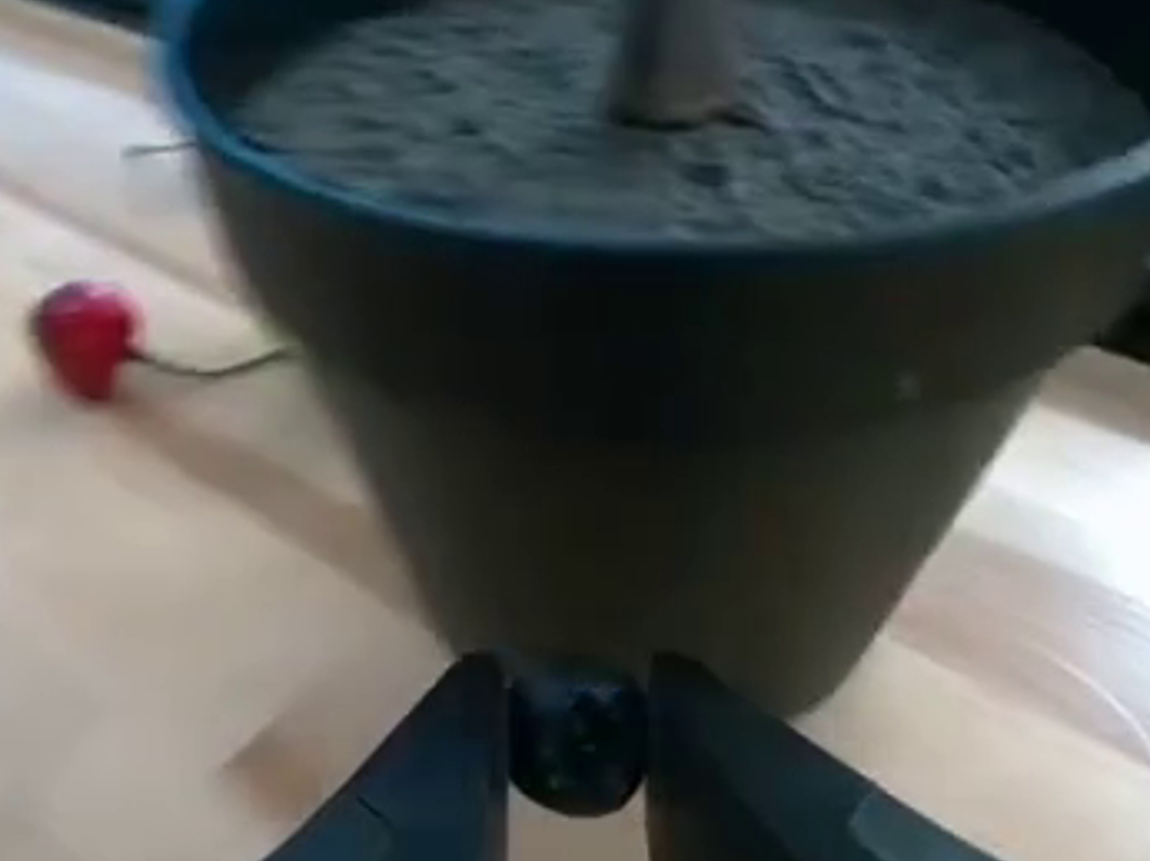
### If the robot was trying to centre the strawberry at pixel (81, 320), did its aim overshoot to the right?
yes

### Which way should the strawberry at pixel (81, 320) be pushed to move it toward the middle of the photo, right or left?
right

